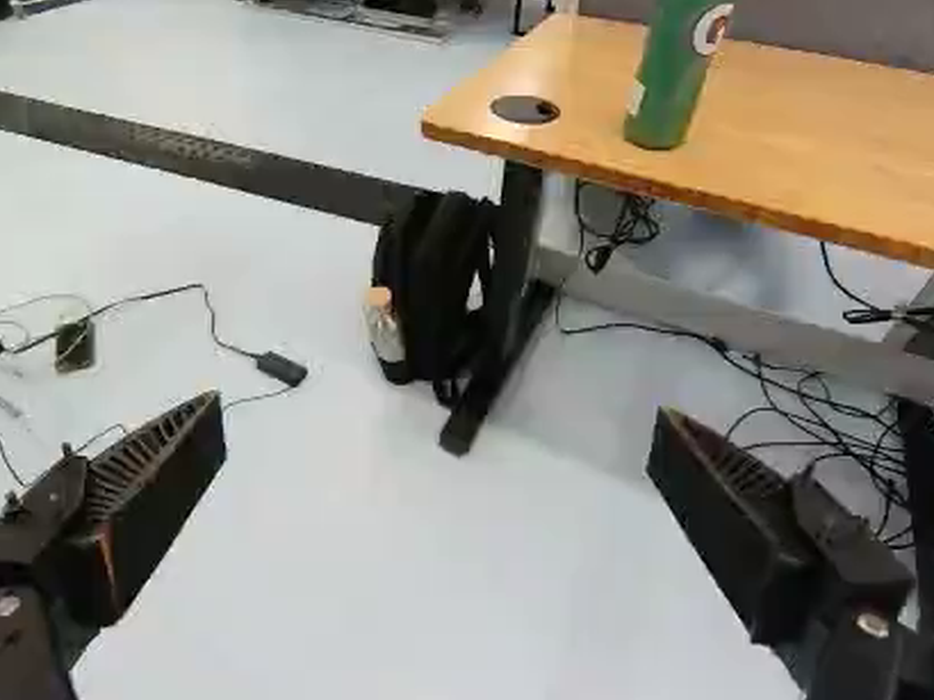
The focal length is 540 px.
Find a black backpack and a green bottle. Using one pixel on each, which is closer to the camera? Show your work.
Black backpack: at (433, 292), depth ≈ 108.2 cm
Green bottle: at (679, 39), depth ≈ 55.5 cm
Comparison: 55.5 < 108.2
Closer: green bottle
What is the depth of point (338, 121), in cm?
222.6
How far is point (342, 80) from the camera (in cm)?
256.0
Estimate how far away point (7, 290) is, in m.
1.421
